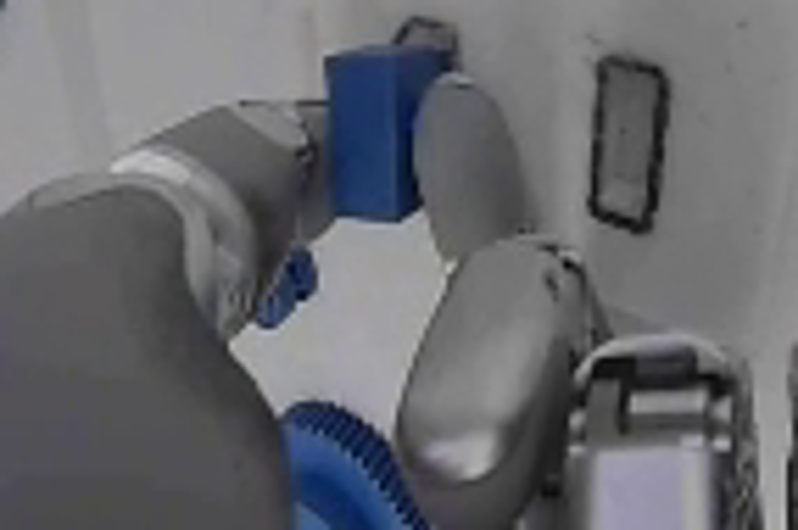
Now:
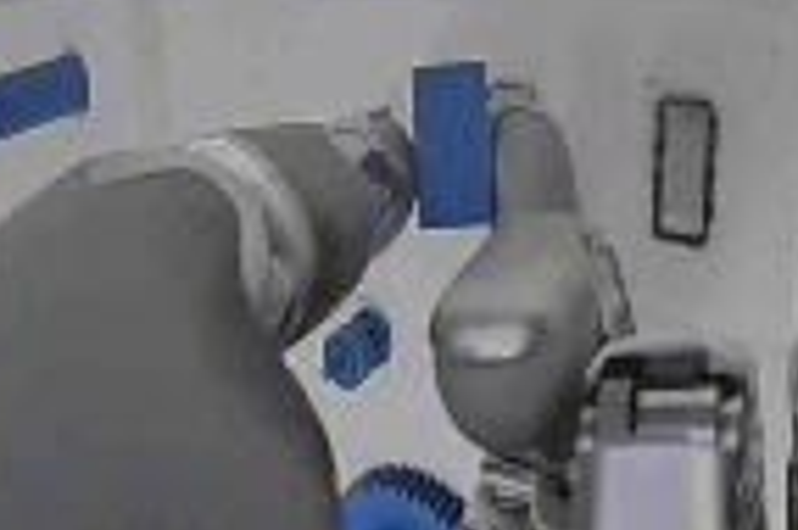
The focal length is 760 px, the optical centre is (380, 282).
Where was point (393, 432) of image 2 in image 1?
[320, 369]
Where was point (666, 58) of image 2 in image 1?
[620, 4]
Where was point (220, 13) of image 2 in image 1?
out of view
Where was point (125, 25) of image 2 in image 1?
out of view
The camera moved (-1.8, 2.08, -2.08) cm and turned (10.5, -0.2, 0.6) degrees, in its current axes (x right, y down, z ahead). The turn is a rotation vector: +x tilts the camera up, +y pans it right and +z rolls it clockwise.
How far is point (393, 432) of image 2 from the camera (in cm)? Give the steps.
Match in image 1: (320, 369)
Lens distortion: too large to triangulate
Depth ≈ 22.1 cm
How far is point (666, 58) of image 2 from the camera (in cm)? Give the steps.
Match in image 1: (620, 4)
Lens distortion: too large to triangulate
Depth ≈ 13.7 cm
